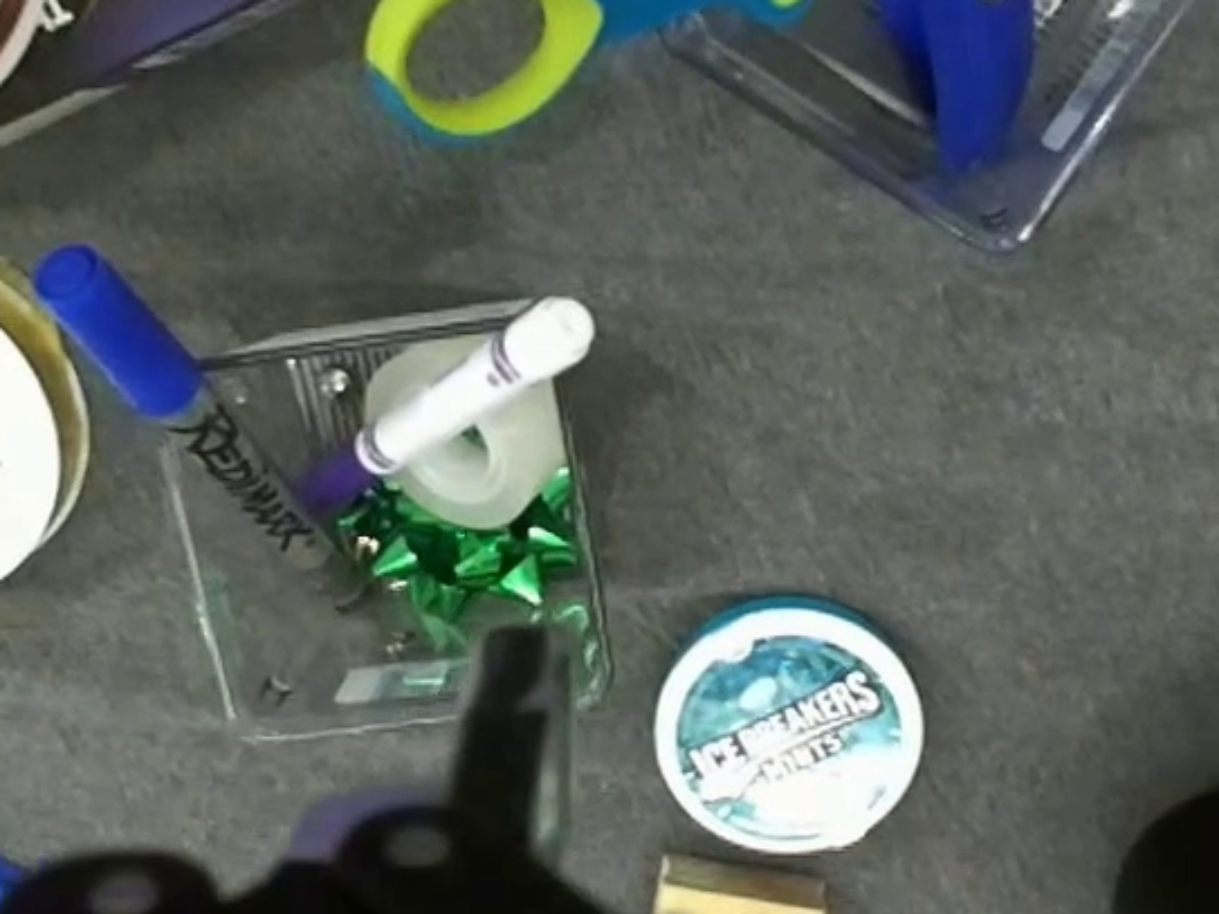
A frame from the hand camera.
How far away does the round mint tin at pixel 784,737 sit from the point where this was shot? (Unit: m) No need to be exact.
Maybe 0.48 meters.
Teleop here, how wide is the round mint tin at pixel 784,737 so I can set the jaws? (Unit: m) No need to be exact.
About 0.08 meters.
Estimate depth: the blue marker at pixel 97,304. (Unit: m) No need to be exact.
0.34 meters, roughly.
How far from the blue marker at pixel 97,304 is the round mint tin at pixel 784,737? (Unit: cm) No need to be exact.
It's about 23 centimeters.
